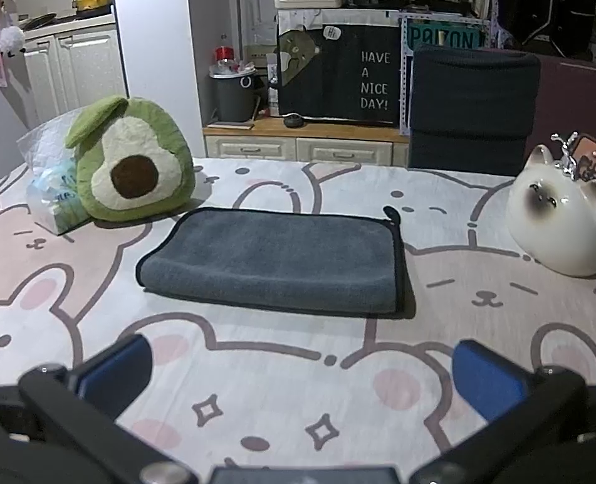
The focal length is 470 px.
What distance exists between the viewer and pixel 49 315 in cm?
48.6

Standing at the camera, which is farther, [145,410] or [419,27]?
[419,27]

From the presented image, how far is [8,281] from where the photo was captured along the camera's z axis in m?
0.539

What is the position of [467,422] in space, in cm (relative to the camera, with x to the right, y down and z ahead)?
(14.3, 15.4, 35.6)

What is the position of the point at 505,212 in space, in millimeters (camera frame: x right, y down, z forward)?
(302, -42, 631)

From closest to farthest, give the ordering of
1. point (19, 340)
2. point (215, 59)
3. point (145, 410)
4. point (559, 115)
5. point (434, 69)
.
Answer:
point (145, 410) < point (19, 340) < point (434, 69) < point (559, 115) < point (215, 59)

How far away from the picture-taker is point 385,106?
2.200m

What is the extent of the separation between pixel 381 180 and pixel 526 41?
155.1 cm

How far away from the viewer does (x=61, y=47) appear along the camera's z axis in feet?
7.450

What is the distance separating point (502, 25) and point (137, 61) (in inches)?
71.00

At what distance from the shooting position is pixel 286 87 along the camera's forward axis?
227.9 centimetres

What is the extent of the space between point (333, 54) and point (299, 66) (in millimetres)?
186

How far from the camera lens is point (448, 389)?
0.388 metres

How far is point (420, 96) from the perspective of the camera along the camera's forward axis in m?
1.235

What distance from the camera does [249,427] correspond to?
36.9cm

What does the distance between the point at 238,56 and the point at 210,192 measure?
2.045 m

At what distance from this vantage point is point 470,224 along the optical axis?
61.1cm

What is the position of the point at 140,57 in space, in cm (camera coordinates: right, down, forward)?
(-83.0, -96.0, 221.1)

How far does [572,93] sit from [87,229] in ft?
6.104

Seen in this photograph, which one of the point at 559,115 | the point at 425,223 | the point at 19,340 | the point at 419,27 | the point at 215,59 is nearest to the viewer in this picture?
the point at 19,340

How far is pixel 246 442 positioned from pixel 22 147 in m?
0.530

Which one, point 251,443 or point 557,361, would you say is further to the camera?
point 557,361
